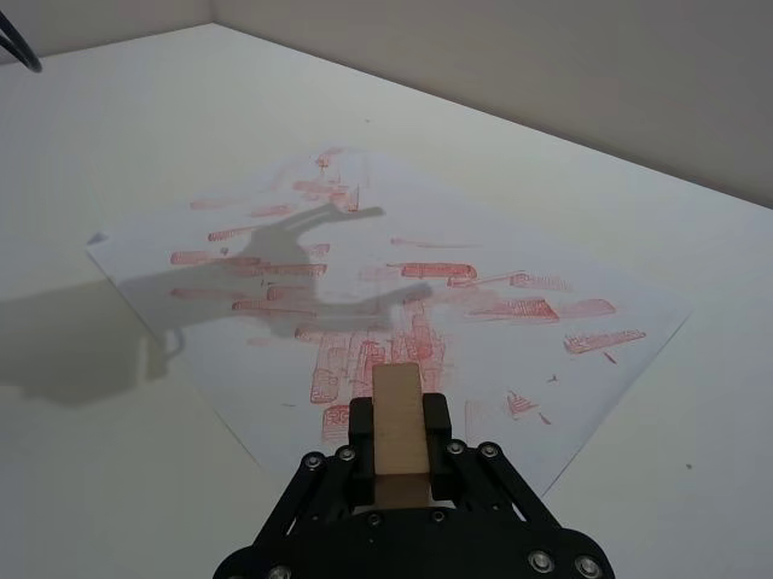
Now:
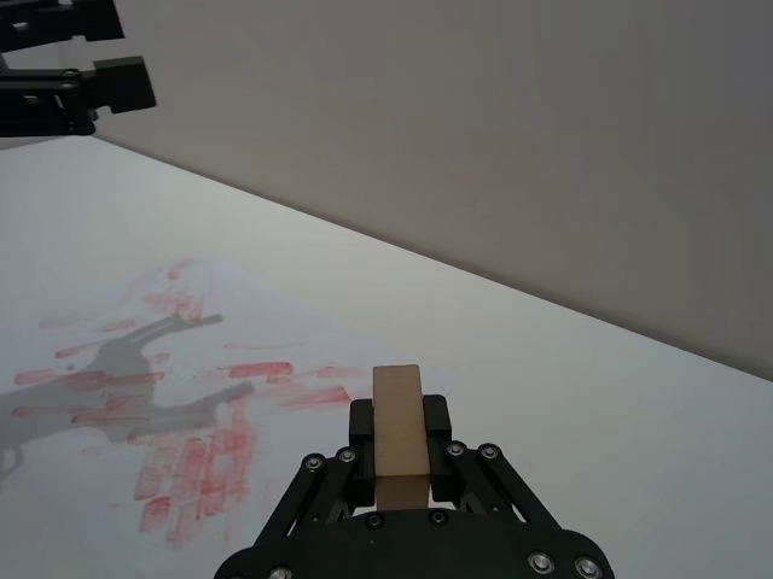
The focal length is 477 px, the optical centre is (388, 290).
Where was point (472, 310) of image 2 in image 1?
[695, 222]
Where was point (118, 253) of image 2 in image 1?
[262, 138]
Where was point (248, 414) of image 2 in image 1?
[430, 320]
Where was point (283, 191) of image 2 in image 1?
[436, 78]
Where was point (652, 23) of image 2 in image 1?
out of view
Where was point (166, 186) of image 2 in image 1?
[302, 73]
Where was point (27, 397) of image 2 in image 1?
[184, 278]
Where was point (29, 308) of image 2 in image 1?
[178, 188]
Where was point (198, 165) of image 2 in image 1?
[336, 52]
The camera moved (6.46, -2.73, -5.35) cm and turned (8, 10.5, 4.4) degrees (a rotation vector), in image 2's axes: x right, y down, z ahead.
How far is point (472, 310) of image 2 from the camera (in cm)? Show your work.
In image 1: (695, 222)
Lens distortion: small
Without the rotation = (695, 222) rotated by (-8, -10.5, -4.4) degrees = (578, 274)
Parallax in x = 578 - 472 = 106 px
Pixels from centre = 578 - 388 = 190 px
Depth = (focal length * move right - pixels from centre * move ahead) / parallax = (477 * 6.46 - 190 * (-5.35)) / 106 = (3081.42 - (-1016.5)) / 106 = 4097.92 / 106 = 38.7 cm
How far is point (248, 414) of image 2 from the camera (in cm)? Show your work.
In image 1: (430, 320)
Lens distortion: small
Without the rotation = (430, 320) rotated by (-8, -10.5, -4.4) degrees = (347, 388)
Parallax in x = 347 - 248 = 99 px
Pixels from centre = 347 - 388 = -41 px
Depth = (focal length * move right - pixels from centre * move ahead) / parallax = (477 * 6.46 - (-41) * (-5.35)) / 99 = (3081.42 - 219.35) / 99 = 2862.07 / 99 = 28.9 cm
